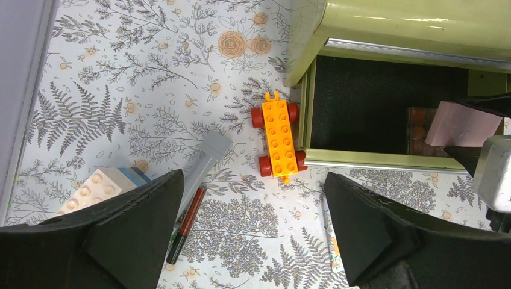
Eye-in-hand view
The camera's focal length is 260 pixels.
Operator: What's the left-right separation from the fingertips to the red-brown pencil? Give it in metres. Leave out the unit. Count left as positive.
Robot: 0.087
Operator: Is the orange toy car to the gripper's left or to its right?
Robot: right
Operator: What is the remaining forward travel for the fingers to reach the orange toy car? Give it in metres. Leave out the unit.
Robot: 0.136
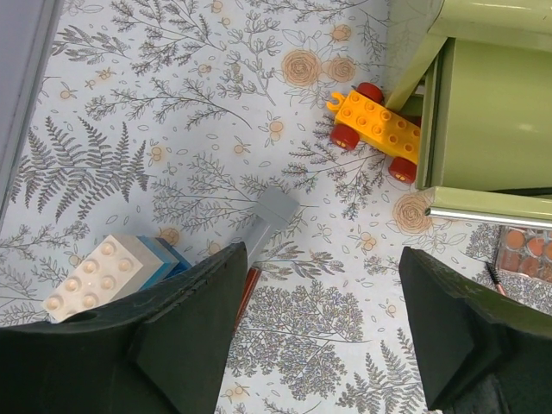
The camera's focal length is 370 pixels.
Operator: What's the left-right separation from the fingertips to the orange toy car @ (378, 129)? Give it in metres. Leave out the unit. Count left as positive.
Robot: -0.049
Operator: What is the remaining forward travel for the fingers to reach the orange toy car @ (378, 129)? Give it in metres. Leave out the unit.
Robot: 0.192
